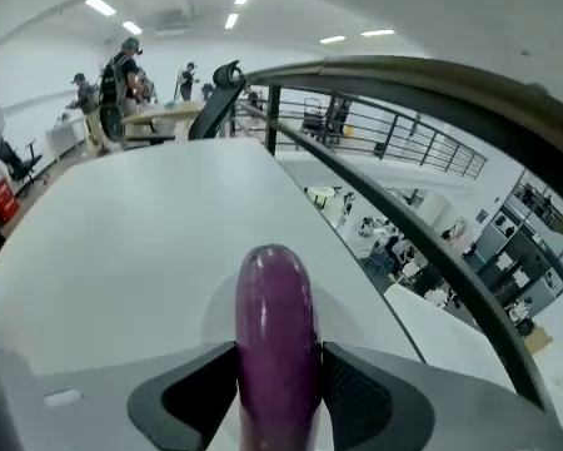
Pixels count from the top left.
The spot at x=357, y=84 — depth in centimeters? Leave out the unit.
32.0
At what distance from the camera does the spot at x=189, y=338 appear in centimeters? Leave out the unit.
13.1
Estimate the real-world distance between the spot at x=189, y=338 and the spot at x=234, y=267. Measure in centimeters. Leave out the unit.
8.5
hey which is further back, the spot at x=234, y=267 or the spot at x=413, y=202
spot at x=413, y=202
